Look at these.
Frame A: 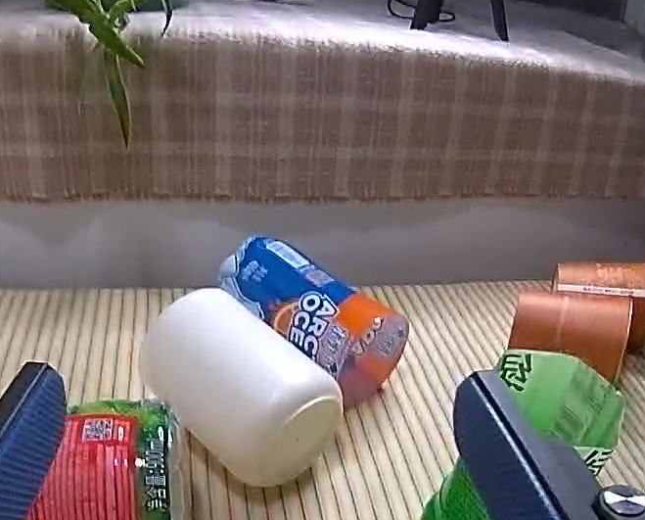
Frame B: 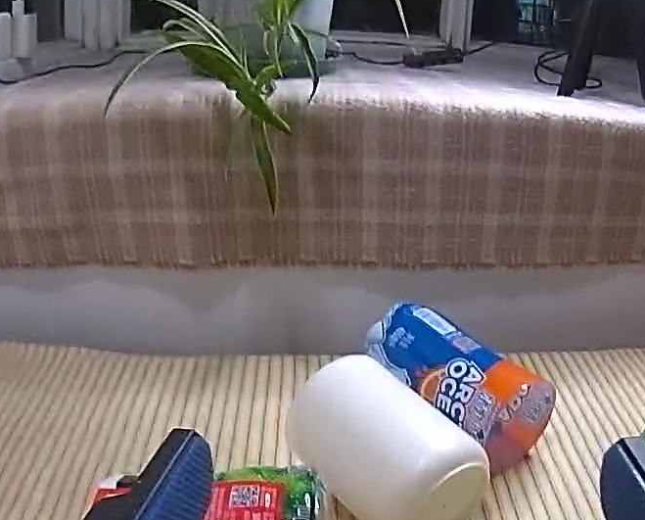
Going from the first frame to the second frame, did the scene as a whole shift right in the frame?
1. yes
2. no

1. yes

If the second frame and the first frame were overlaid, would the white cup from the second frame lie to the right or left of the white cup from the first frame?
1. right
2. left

1. right

